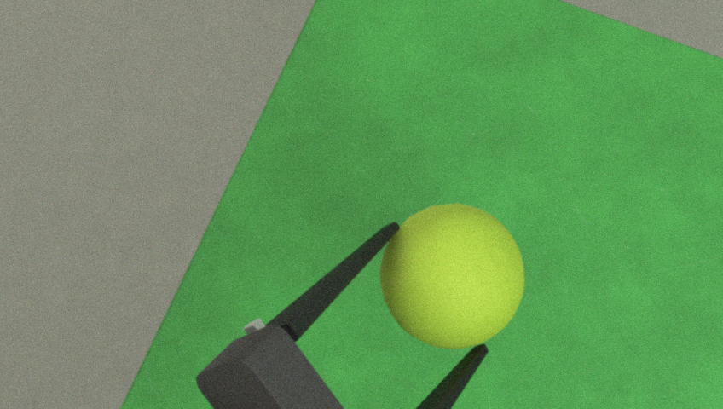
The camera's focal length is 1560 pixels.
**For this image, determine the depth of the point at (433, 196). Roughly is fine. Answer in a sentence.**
It's roughly 101 centimeters from the lens.

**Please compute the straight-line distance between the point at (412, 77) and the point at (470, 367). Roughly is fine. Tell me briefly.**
Close to 27 centimeters.

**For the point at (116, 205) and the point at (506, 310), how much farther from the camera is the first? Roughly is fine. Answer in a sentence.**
The point at (116, 205) sits 107 centimeters further back.

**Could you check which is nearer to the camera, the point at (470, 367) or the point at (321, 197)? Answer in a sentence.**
It's the point at (470, 367).

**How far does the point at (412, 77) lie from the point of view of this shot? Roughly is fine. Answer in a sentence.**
The point at (412, 77) sits about 104 centimeters away.

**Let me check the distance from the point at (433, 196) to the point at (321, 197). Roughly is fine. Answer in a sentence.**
It's about 7 centimeters.

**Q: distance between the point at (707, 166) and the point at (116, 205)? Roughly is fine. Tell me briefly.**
approx 104 centimeters

